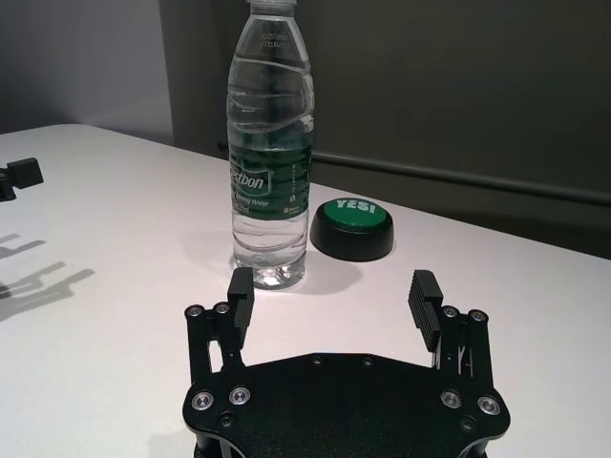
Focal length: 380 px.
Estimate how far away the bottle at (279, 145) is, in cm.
25.6
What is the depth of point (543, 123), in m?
0.69
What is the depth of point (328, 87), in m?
0.81
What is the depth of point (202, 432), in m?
0.09
